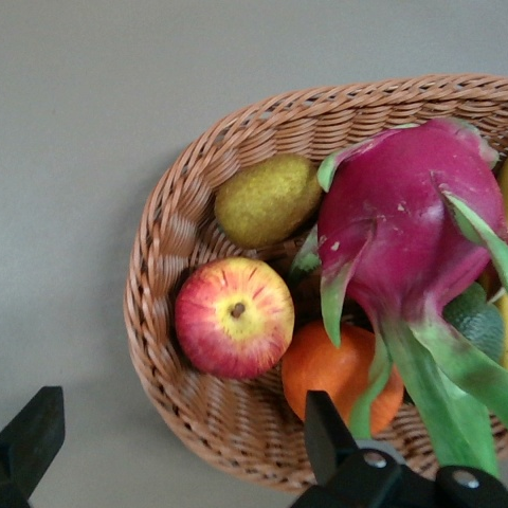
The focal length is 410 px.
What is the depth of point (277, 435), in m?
0.258
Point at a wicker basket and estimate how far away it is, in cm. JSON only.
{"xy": [239, 423], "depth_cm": 25.4}
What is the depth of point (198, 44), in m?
0.291
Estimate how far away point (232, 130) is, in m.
0.231
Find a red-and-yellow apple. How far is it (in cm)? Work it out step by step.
Location: (234, 307)
Endpoints: (234, 257), (234, 378)
Apparent size = 378 - 257 = 121 px
Actual size ~ 6.7 cm
Distance = focal length * actual size / apparent size = 410 * 6.7 / 121 = 22.7 cm
